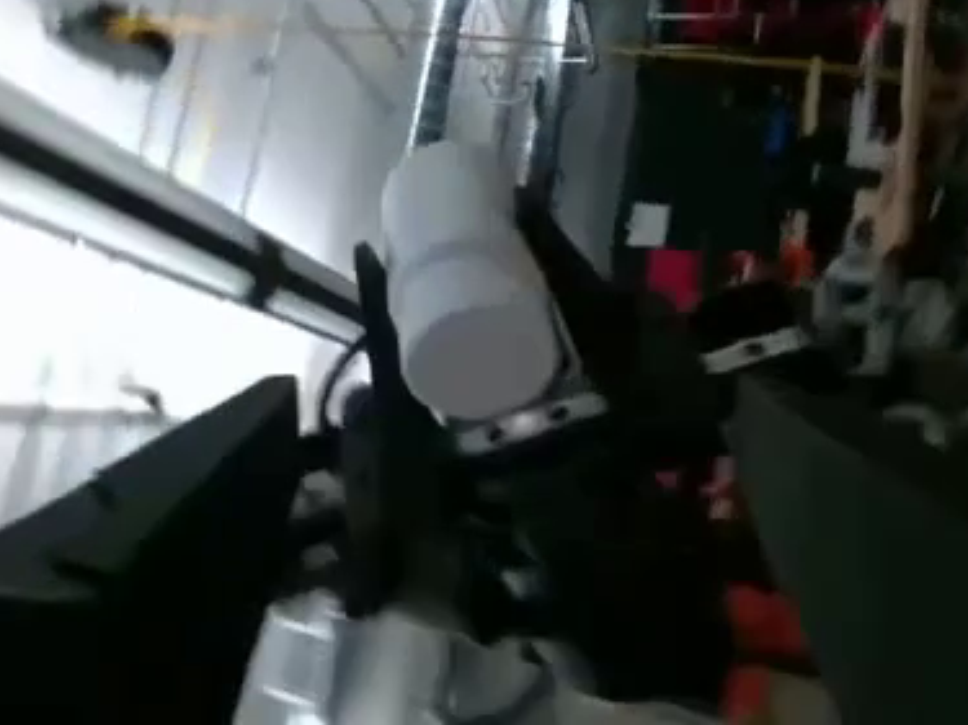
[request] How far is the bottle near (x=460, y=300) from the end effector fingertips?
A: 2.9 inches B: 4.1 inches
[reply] A: 2.9 inches
